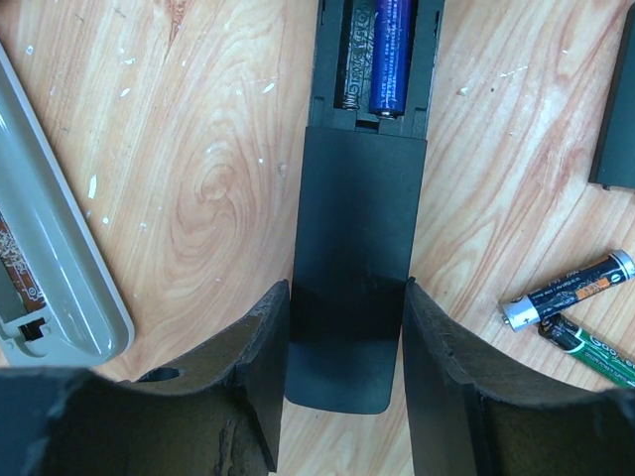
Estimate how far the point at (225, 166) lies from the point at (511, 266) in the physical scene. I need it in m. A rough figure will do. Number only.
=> 0.11
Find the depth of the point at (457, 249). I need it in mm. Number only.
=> 143
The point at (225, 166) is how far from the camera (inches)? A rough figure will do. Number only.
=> 6
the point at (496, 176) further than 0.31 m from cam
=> No.
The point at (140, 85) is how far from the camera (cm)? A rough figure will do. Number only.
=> 16
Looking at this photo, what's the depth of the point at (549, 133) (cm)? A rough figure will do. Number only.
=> 13
